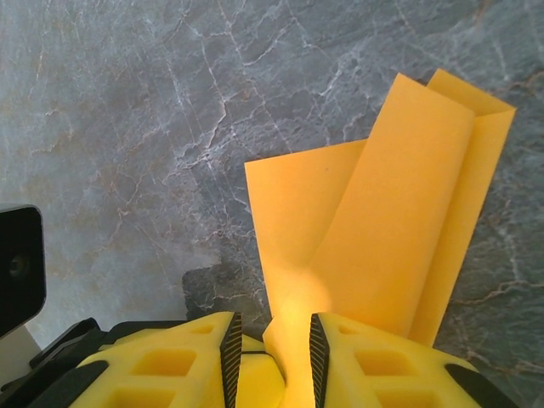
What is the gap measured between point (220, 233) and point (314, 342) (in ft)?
0.200

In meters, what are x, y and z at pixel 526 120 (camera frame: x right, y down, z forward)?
(0.049, -0.016, 0.064)

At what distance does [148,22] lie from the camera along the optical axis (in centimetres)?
13.2

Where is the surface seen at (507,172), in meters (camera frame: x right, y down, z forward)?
(0.048, -0.006, 0.068)

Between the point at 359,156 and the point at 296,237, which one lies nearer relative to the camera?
the point at 359,156

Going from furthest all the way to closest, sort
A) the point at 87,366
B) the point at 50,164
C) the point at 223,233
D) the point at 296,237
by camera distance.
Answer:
the point at 50,164, the point at 223,233, the point at 296,237, the point at 87,366

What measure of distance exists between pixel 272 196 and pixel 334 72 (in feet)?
0.140

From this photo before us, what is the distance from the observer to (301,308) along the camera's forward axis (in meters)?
0.110

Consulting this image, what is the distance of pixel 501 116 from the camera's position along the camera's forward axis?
2.60 inches

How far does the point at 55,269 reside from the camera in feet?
0.959

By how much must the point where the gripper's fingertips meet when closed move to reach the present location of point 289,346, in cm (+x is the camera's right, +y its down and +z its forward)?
(0.5, 1.6, 2.4)

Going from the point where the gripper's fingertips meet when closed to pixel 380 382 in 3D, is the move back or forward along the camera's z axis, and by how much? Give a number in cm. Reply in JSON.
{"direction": "back", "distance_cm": 3.6}

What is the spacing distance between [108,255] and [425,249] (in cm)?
19.3

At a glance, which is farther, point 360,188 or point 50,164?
point 50,164

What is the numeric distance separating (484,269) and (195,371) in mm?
65

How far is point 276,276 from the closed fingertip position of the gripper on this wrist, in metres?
0.024

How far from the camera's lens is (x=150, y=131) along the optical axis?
0.485 ft

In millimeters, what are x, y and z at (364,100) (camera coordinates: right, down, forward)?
(22, -25, 83)

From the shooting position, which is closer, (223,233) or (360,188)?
(360,188)

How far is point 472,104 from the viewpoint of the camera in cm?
6.9

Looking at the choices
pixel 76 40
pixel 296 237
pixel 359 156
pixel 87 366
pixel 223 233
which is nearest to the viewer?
pixel 87 366

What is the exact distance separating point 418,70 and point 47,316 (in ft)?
1.385

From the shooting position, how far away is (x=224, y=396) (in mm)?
71

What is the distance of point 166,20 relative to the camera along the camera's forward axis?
0.125 meters

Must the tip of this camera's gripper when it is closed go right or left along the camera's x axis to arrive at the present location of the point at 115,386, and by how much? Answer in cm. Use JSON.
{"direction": "left", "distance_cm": 2.7}

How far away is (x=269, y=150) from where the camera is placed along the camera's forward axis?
0.349 feet

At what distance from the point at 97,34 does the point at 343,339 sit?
173 mm
